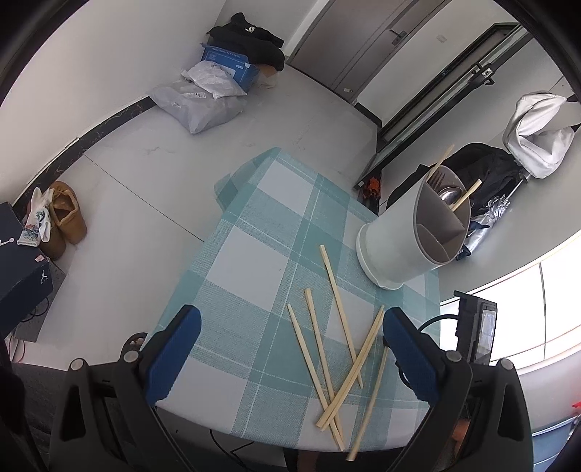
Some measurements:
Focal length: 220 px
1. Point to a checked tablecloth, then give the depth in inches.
[254, 261], 9.4 inches
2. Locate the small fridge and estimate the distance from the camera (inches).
This photo doesn't show any small fridge.
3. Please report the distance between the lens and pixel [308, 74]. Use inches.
73.8 inches
